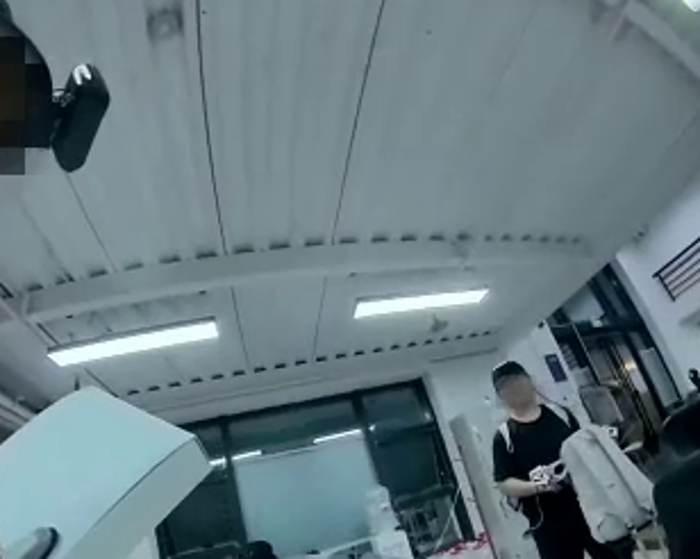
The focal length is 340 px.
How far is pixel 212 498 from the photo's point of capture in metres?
3.801

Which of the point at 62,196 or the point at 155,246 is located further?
the point at 155,246

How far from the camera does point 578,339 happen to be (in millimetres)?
6552

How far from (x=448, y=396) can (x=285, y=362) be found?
8.376 ft

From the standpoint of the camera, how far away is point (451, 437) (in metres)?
4.590

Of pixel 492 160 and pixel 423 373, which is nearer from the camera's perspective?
pixel 492 160

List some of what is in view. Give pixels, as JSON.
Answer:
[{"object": "folder", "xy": [85, 471]}]

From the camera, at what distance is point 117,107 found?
5.575 ft

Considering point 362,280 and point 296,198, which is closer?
point 296,198

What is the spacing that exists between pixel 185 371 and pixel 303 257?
2.428 meters

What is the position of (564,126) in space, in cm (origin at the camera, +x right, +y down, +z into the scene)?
(165.4, -130.5, 252.4)

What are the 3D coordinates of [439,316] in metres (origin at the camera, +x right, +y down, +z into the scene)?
(1.220, 0.477, 4.610)

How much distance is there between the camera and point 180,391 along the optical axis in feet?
14.131

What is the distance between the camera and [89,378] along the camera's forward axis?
349.7cm

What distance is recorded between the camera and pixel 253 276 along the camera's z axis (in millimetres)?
2738

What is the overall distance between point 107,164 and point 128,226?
1.650 ft

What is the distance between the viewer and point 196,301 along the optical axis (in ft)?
10.251

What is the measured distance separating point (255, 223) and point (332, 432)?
339.1 centimetres
